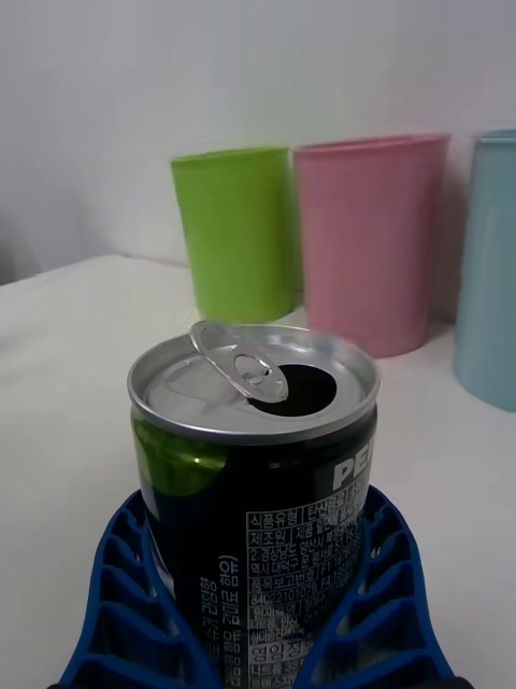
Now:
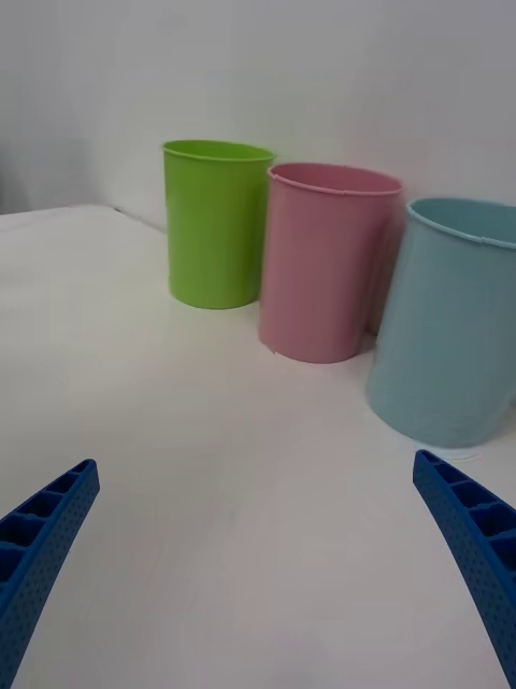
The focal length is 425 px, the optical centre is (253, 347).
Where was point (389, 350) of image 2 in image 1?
[482, 317]
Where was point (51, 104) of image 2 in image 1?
[47, 167]
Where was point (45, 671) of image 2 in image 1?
out of view
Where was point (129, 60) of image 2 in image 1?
[118, 99]
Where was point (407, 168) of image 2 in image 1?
[446, 118]
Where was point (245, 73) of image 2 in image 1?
[241, 73]
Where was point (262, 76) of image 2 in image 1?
[260, 70]
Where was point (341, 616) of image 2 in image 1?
out of view
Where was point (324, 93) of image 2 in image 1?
[332, 66]
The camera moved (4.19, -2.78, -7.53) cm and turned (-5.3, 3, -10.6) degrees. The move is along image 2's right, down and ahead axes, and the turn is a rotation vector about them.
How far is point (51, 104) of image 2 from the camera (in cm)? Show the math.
In image 1: (47, 167)
Lens distortion: small
Corrected for the turn = (47, 167) rotated by (5.3, -3, 10.6) degrees = (51, 73)
Shift in y = 73 − 104 = -31 px
Pixels from centre = 73 − 347 = -274 px
Depth = (focal length × move down − pixels from centre × move ahead) / shift = (425 × (-2.78) − (-274) × (-7.53)) / (-31) = (-1181.5 − 2063.22) / (-31) = -3244.72 / (-31) = 104.7 cm
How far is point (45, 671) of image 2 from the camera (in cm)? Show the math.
In image 1: out of view, so can't triangulate
Estimated depth ≈ 25.7 cm
